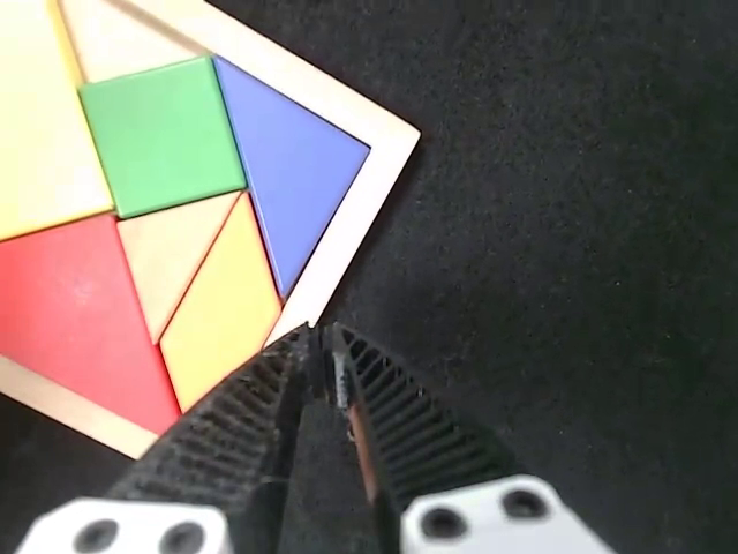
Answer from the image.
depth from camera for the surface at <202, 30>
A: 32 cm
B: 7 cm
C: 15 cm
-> C
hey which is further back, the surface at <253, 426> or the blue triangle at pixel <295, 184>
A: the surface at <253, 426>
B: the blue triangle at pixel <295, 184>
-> B
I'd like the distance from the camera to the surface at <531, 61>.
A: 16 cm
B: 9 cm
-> A
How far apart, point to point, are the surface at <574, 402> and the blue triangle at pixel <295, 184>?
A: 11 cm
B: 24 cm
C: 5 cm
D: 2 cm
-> A
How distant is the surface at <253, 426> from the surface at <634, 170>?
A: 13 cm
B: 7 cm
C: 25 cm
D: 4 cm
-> A
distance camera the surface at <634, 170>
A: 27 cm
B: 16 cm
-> B
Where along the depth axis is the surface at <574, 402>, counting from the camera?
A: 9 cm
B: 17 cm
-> B
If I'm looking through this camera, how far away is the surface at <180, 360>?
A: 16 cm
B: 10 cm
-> A
